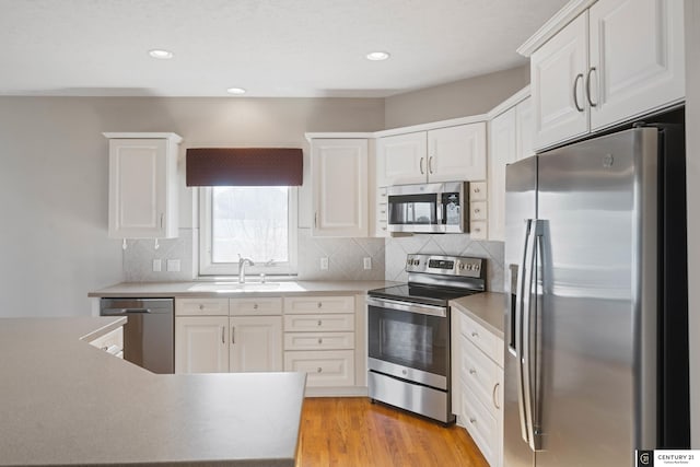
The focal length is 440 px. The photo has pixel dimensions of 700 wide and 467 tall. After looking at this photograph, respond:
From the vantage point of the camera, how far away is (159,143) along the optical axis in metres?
3.64

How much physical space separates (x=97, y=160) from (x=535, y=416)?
391 centimetres

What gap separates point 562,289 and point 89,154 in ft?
13.0

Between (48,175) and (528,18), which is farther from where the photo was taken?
(48,175)

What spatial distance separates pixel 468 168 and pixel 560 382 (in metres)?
1.91

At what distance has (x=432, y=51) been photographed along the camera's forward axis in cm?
296

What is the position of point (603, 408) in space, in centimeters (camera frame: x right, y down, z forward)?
(72, 50, 127)

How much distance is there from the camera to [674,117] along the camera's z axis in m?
1.30

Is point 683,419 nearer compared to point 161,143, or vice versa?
point 683,419

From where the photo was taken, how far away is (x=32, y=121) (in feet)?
12.7

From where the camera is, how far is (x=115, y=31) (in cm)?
261

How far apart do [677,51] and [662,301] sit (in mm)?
642

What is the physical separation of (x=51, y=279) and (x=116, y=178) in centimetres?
114

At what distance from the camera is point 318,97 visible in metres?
3.99

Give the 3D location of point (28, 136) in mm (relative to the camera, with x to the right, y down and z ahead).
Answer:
(-2794, -847, 3861)

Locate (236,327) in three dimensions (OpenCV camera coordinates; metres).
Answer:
(-0.88, 0.73, 3.43)

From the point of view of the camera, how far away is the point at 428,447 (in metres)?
2.73

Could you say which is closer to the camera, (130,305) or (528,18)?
(528,18)

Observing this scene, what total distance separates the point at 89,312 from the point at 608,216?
13.5ft

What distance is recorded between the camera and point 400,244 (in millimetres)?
3918

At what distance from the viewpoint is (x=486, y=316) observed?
8.08ft

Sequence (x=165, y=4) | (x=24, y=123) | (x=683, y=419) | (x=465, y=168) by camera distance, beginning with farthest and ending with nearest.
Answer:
(x=24, y=123) > (x=465, y=168) > (x=165, y=4) > (x=683, y=419)

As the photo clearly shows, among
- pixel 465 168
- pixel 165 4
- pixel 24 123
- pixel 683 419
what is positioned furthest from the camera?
pixel 24 123
